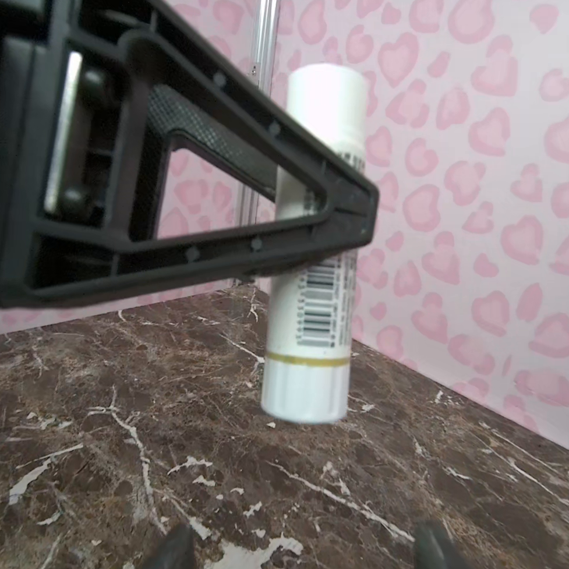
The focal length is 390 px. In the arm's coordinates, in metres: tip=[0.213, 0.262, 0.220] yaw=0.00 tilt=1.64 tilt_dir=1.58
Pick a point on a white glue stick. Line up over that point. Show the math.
White glue stick: at (327, 95)
Going straight down, the gripper lands: below the picture
Error right in the picture ≈ -0.003 m
Error up in the picture ≈ 0.048 m
Picture right, in the arm's axes = (cos(yaw), sin(yaw)) = (cos(0.00), sin(0.00)) = (1.000, 0.000)
Picture up, in the arm's axes = (-sin(yaw), cos(yaw)) = (0.000, 1.000)
Move = error right × picture right + error up × picture up = -0.003 × (1.000, 0.000) + 0.048 × (0.000, 1.000) = (-0.003, 0.048) m
Target = tip + move = (0.213, 0.262) + (-0.003, 0.048) = (0.210, 0.310) m
Length of the move = √((-0.003)² + 0.048²) = 0.048 m
Lined up before the move (within 0.02 m)? 0.048 ≥ 0.02, so no
